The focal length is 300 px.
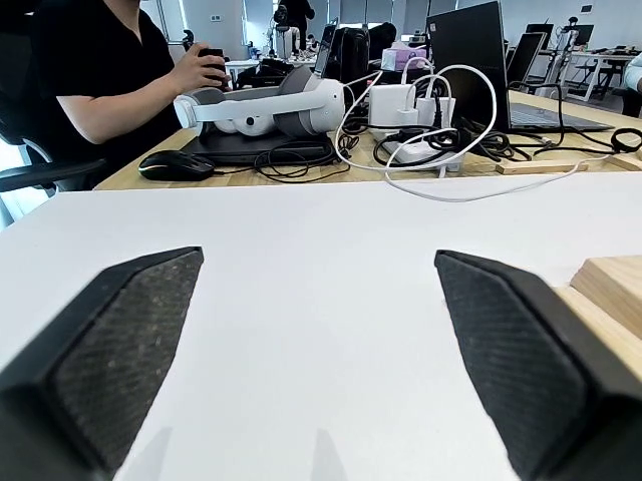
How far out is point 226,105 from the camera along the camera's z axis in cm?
52.8

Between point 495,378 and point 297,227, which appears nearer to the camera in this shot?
point 495,378

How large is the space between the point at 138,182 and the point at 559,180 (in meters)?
0.62

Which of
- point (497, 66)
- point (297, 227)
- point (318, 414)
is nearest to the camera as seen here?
point (318, 414)

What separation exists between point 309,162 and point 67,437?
48.7 cm

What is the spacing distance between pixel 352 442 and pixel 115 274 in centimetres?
13.8

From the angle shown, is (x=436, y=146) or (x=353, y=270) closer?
(x=353, y=270)

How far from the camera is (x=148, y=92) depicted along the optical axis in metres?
0.72

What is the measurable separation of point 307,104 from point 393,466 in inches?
19.91

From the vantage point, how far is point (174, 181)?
478 millimetres

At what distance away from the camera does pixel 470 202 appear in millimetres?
375

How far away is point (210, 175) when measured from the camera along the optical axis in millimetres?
490

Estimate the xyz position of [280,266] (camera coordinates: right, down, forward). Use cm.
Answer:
(-3.5, 1.6, 27.6)

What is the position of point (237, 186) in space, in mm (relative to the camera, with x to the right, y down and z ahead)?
(-118, -89, 437)

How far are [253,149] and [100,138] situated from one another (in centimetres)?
46.5

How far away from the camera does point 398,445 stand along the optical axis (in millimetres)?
150

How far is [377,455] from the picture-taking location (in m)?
0.15

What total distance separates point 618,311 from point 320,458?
0.22 metres

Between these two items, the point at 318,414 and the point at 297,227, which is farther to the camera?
the point at 297,227

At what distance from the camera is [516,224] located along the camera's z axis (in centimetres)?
32.8

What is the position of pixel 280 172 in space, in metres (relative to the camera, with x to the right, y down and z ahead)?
(-0.063, -0.124, 0.493)

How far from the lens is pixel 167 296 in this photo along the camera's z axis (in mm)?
78

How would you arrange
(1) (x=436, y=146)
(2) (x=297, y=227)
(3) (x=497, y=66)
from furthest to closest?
(3) (x=497, y=66)
(1) (x=436, y=146)
(2) (x=297, y=227)
